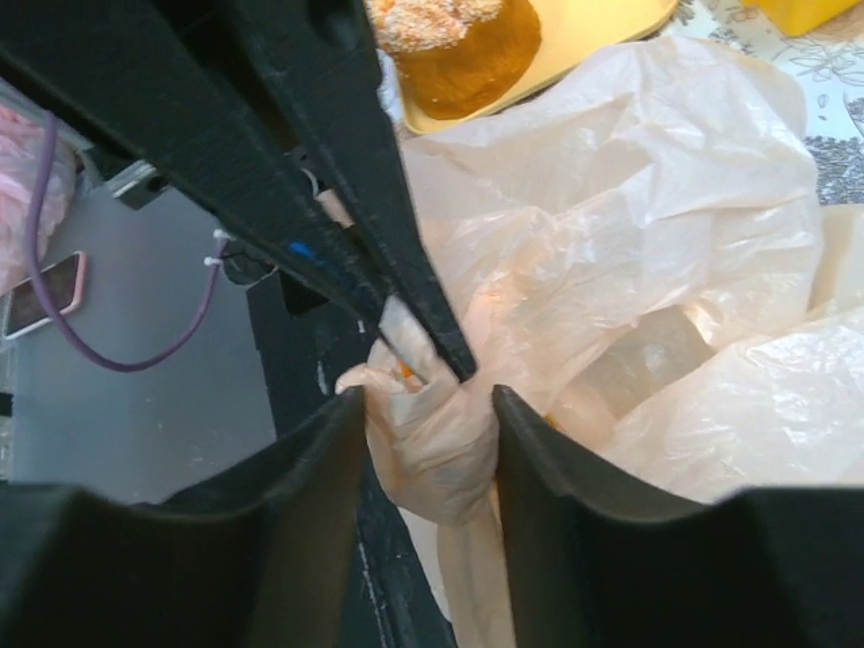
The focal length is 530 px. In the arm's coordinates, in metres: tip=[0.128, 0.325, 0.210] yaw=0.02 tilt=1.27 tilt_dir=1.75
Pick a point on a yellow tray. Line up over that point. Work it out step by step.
Yellow tray: at (577, 26)
Going straight down, the gripper lands at: (427, 398)
Gap right in the image ≈ 0.032 m
Gap up in the image ≈ 0.320 m
Image right, in the arm's axes = (cos(yaw), sin(yaw)) = (cos(0.02), sin(0.02)) = (1.000, 0.020)
Image up, in the arm's axes = (-sin(yaw), cos(yaw)) = (-0.020, 1.000)
Move = gap right × image right + gap up × image up = 0.032 × (1.000, 0.020) + 0.320 × (-0.020, 1.000) = (0.026, 0.321) m
Goal = tip + move = (0.128, 0.325) + (0.026, 0.321) = (0.154, 0.646) m
Distance to move = √(0.026² + 0.321²) = 0.322 m
Lined up already (within 0.02 m)? 0.322 ≥ 0.02, so no
